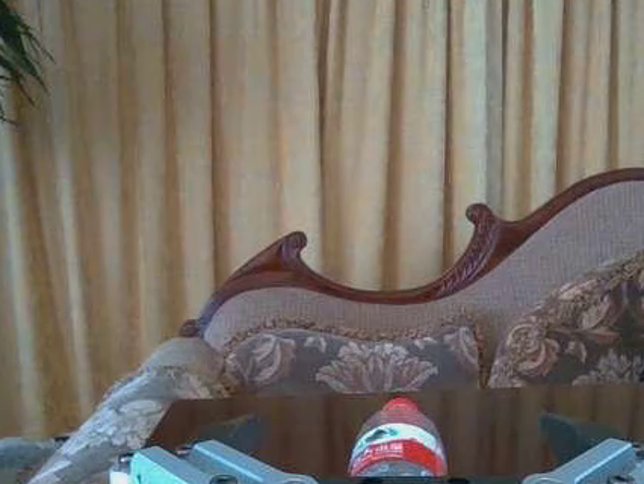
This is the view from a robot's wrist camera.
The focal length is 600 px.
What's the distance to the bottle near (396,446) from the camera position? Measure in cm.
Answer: ~35.6 cm.
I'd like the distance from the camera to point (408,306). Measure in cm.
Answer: ~175.7 cm.
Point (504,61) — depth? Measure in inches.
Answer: ~89.9 in.
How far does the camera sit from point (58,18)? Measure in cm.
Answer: ~221.5 cm.
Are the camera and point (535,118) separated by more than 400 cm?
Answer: No.
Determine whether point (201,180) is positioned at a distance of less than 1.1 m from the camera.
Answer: No.
